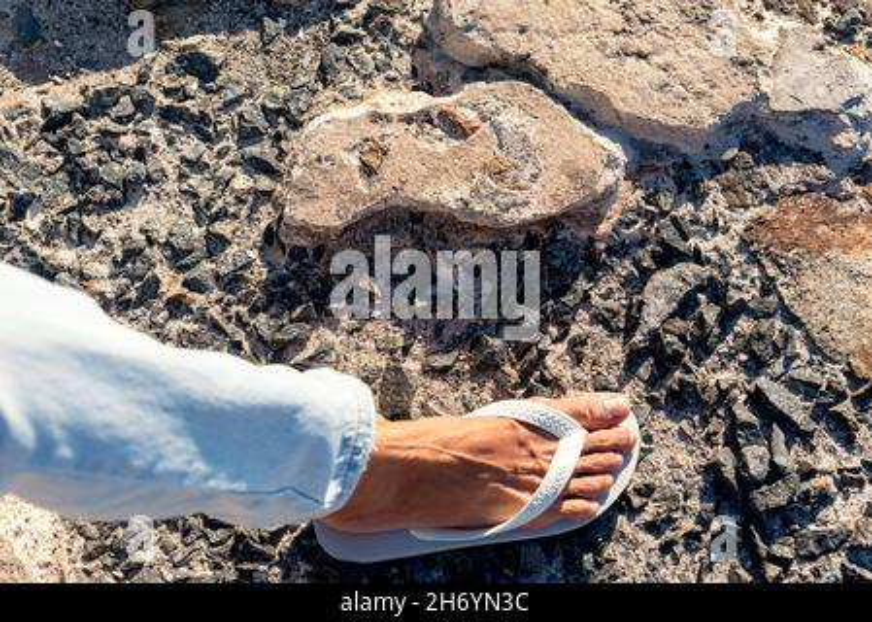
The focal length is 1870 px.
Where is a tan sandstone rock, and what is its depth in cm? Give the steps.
Location: (449, 164)
Edges: (290, 175), (620, 152)
Size in pixels = sqrt((620 - 290)^2 + (175 - 152)^2) = 331 px
Actual size: about 26.6 cm
Distance from the camera = focal length * actual size / size in pixels = 1870 * 26.6 / 331 = 150.3 cm
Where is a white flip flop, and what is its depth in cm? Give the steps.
Location: (505, 529)
Edges: (342, 560), (637, 432)
Size in pixels = sqrt((637 - 342)^2 + (560 - 432)^2) = 322 px
Actual size: about 24.4 cm
Distance from the camera = focal length * actual size / size in pixels = 1870 * 24.4 / 322 = 141.7 cm
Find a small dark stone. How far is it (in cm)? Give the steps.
Location: (669, 294)
Edges: (639, 331), (698, 267)
Size in pixels = sqrt((698 - 639)^2 + (331 - 267)^2) = 87 px
Actual size: about 6.9 cm
Distance from the camera = focal length * actual size / size in pixels = 1870 * 6.9 / 87 = 148.3 cm
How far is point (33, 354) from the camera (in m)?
1.14
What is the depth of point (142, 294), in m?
1.50
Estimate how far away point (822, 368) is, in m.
1.47
